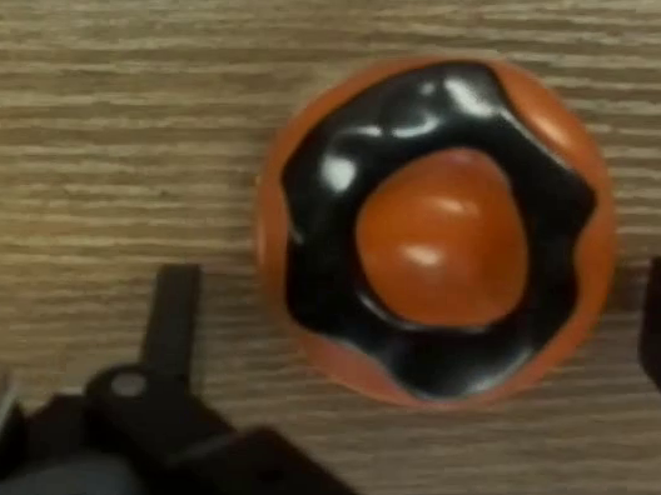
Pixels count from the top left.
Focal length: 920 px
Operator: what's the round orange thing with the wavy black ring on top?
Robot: a toy donut
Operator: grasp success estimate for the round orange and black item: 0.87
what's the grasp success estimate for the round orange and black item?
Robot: 0.87
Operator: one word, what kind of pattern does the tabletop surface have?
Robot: woodgrain
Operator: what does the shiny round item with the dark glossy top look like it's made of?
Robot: plastic, by the look of it
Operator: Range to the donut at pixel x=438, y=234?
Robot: About 14.8 centimeters
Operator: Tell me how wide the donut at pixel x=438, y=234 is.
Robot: About 6.0 centimeters
